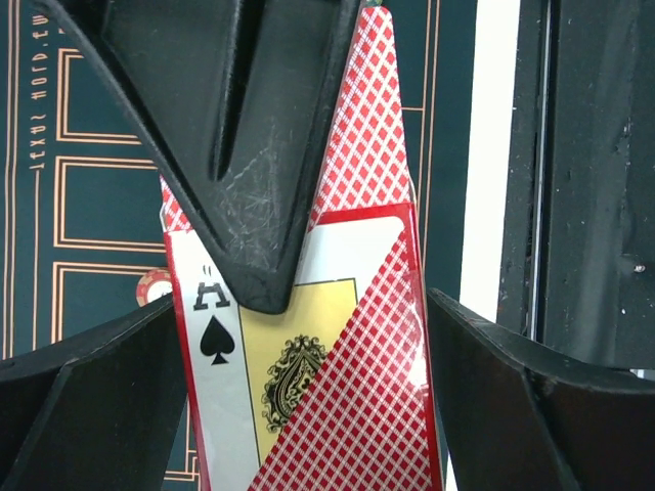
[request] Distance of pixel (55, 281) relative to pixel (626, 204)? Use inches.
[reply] about 19.6 inches
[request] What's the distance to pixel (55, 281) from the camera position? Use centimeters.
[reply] about 34.8 centimeters
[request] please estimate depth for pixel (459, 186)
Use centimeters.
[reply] about 34.2 centimeters
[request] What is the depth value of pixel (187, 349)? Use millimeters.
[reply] about 105 millimeters
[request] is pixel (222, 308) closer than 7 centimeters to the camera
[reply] no
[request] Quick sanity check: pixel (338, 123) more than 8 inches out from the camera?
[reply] no
